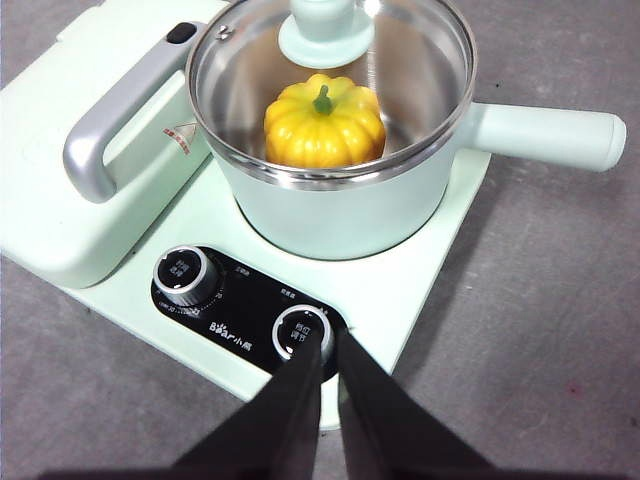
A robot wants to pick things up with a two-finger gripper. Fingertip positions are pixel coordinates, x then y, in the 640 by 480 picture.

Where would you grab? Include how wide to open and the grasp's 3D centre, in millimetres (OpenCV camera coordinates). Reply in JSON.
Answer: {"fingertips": [[162, 239], [231, 315]], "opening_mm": 75, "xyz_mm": [-84, 23, 286]}

